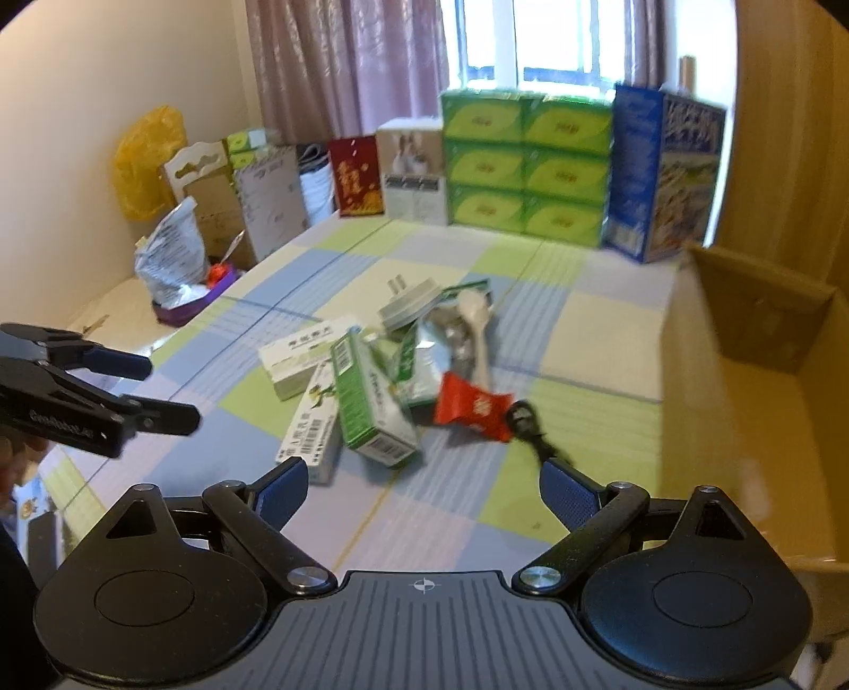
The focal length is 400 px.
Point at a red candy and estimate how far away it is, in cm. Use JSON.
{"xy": [461, 403], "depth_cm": 32.4}
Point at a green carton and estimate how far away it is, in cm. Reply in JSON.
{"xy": [552, 173], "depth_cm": 53.3}
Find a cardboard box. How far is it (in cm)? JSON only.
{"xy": [667, 147], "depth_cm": 41.8}
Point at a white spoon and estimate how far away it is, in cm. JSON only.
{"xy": [473, 308], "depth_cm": 40.2}
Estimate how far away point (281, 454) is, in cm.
30.1
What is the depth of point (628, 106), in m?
0.421
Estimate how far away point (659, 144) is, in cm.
41.2
